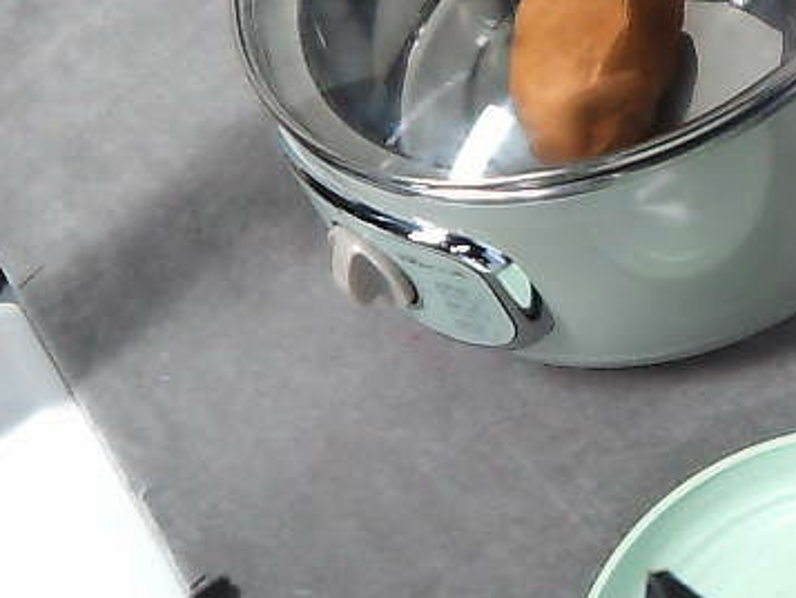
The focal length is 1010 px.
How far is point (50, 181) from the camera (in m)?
0.578
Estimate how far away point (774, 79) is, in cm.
26.9
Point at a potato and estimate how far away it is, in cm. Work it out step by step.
Position in the image: (600, 7)
Opposite edges: (515, 35), (679, 51)
Span in the image = √((679 - 515)² + (51 - 35)²) = 165 px
Actual span ≈ 6.1 cm
Distance = focal length · actual span / span in the image = 1010 · 6.1 / 165 = 37.3 cm
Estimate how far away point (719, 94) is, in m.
0.395
